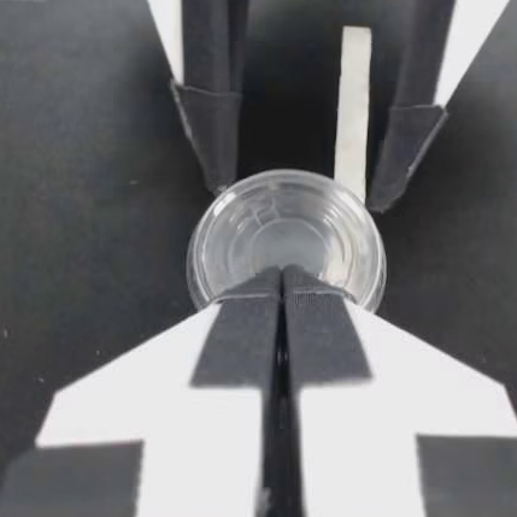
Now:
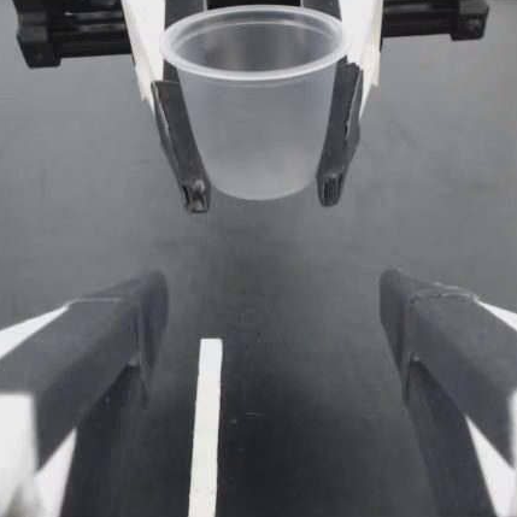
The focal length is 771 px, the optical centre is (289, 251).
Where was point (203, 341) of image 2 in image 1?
[346, 28]
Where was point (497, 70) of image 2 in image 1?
out of view
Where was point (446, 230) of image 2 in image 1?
out of view
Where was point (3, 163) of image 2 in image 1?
out of view
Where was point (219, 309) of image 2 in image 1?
out of view
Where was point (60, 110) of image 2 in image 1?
out of view
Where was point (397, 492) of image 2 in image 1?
out of view
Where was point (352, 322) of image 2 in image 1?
out of view
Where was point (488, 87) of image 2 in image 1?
out of view
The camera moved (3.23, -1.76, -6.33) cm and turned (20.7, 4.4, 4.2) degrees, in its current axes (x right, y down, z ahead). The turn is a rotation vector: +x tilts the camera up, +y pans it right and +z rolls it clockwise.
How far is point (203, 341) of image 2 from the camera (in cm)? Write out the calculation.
In image 1: (346, 28)
Lens distortion: small
Without the rotation = (346, 28) rotated by (-20.7, -4.4, -4.2) degrees = (279, 311)
Parallax in x = 279 - 203 = 76 px
Pixels from centre = 279 - 289 = -10 px
Depth = (focal length · move right - pixels from centre · move ahead) / parallax = (771 · 3.23 - (-10) · (-6.33)) / 76 = (2490.33 - 63.3) / 76 = 2427.03 / 76 = 31.9 cm
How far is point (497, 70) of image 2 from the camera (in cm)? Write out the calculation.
In image 1: out of view, so can't triangulate
Depth ≈ 45.6 cm
